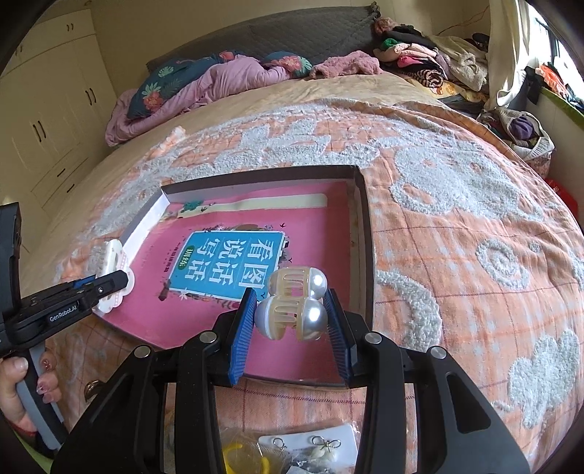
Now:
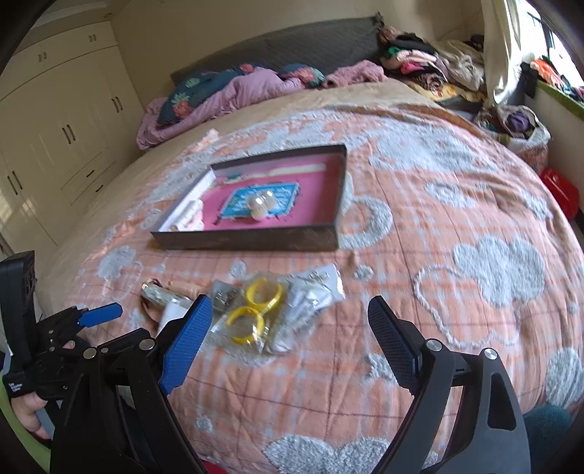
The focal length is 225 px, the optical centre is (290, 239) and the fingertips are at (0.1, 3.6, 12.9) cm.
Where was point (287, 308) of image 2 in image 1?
out of view
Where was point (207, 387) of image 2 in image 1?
out of view
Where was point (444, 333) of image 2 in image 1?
out of view
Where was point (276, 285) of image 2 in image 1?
[259, 457]
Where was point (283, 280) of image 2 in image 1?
[268, 449]
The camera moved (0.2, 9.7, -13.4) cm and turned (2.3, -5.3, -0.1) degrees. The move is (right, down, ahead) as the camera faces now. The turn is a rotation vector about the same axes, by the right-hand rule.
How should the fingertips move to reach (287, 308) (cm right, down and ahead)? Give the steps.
Match in image 1: out of view, so can't triangulate
Depth by eye: about 18.9 cm
Right of the camera: about -0.2 cm
Down from the camera: about 6.0 cm
Offset = (right, down, depth) - fingertips = (-0.2, 6.0, 18.9) - (0.1, 3.6, 12.9) = (-0.3, 2.4, 6.0) cm
Would closing now pinch that exact spot? no
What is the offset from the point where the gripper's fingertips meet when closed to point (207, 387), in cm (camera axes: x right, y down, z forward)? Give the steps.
Match in image 1: out of view, so can't triangulate
Depth by eye: about 17.4 cm
Right of the camera: about -8.2 cm
Down from the camera: about 14.5 cm
Offset = (right, down, depth) - fingertips = (-8.2, 14.5, 17.4) - (0.1, 3.6, 12.9) = (-8.3, 10.9, 4.5) cm
Would closing now pinch that exact spot? no
